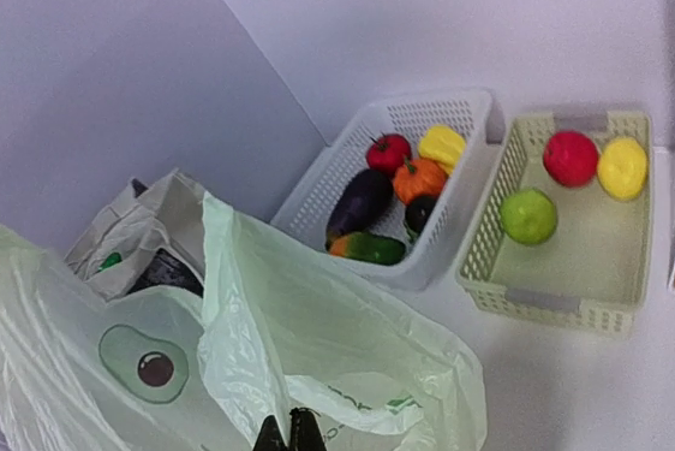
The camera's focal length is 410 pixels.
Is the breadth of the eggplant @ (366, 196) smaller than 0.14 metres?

yes

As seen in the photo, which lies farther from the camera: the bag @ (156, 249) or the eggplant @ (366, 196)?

eggplant

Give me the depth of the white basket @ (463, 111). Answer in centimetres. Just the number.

61.4

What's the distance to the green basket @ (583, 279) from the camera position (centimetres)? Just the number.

39.8

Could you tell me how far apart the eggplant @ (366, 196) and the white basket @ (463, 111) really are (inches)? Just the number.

8.4

